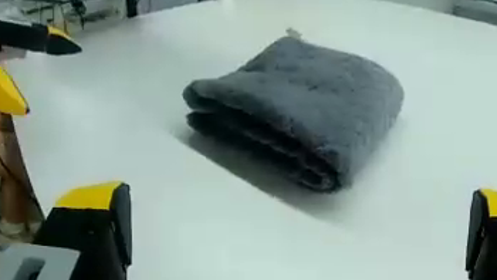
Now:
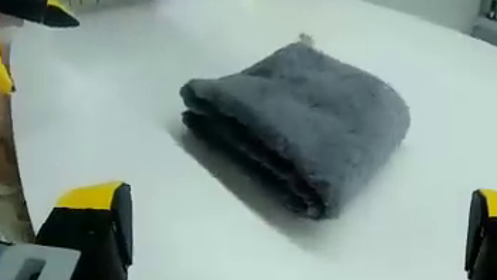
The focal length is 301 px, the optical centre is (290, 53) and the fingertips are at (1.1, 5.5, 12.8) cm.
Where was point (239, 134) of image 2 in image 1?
[245, 122]
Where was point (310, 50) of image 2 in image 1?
[298, 42]
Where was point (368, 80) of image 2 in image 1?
[358, 61]
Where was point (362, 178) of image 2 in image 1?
[367, 146]
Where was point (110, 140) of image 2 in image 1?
[118, 150]
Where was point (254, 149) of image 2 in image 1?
[262, 134]
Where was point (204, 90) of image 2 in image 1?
[206, 89]
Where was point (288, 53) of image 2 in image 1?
[279, 46]
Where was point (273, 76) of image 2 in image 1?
[267, 69]
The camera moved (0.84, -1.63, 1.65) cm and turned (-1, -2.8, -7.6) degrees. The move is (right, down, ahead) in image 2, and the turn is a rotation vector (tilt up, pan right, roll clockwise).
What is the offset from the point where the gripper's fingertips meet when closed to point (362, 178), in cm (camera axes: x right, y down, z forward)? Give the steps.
Same point in image 1: (367, 146)
Lens distortion: too large to triangulate
Depth ≈ 21.9 cm
Right of the camera ≈ 5.7 cm
Down from the camera ≈ 9.8 cm
From the fingertips = (right, down, depth) - fingertips = (5.7, 9.8, 21.9) - (1.1, 5.5, 12.8) = (4.6, 4.3, 9.1) cm
If I closed now, would that point be between the fingertips? no
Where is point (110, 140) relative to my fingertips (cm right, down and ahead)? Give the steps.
Same point in image 1: (118, 150)
Lens distortion: too large to triangulate
Depth ≈ 25.6 cm
Right of the camera ≈ -18.3 cm
Down from the camera ≈ 8.7 cm
From the fingertips = (right, down, depth) - fingertips = (-18.3, 8.7, 25.6) - (1.1, 5.5, 12.8) = (-19.4, 3.2, 12.8) cm
If I closed now, would that point be between the fingertips? no
